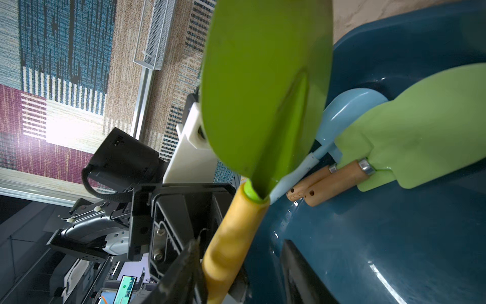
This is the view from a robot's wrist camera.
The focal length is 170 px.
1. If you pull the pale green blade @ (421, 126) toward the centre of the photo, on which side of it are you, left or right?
left
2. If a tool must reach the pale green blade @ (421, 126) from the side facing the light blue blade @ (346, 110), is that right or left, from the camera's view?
left
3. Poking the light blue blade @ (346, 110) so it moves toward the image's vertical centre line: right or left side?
right
